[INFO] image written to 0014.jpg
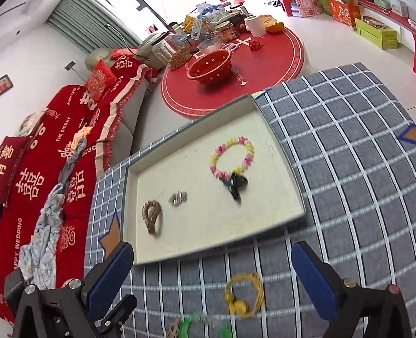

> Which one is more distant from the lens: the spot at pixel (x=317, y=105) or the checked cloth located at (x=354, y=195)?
The spot at pixel (x=317, y=105).
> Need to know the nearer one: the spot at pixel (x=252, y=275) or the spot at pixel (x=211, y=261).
The spot at pixel (x=252, y=275).
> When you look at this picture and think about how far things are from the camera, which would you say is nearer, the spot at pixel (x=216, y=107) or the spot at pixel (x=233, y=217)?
The spot at pixel (x=233, y=217).
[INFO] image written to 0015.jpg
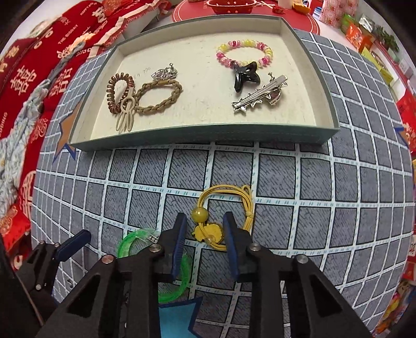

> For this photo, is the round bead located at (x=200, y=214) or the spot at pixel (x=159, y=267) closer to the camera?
The spot at pixel (x=159, y=267).
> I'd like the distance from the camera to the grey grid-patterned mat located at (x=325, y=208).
0.109 m.
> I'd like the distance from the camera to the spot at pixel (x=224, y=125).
0.108 m.
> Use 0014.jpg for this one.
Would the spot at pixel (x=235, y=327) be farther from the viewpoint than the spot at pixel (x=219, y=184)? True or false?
False.
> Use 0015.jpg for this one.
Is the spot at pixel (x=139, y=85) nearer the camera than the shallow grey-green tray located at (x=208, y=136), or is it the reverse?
The shallow grey-green tray located at (x=208, y=136).
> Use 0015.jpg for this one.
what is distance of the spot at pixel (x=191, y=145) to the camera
0.146 m.
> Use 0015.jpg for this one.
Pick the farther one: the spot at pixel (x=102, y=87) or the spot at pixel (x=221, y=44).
The spot at pixel (x=102, y=87).
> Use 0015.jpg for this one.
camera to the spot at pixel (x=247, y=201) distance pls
0.123 m.
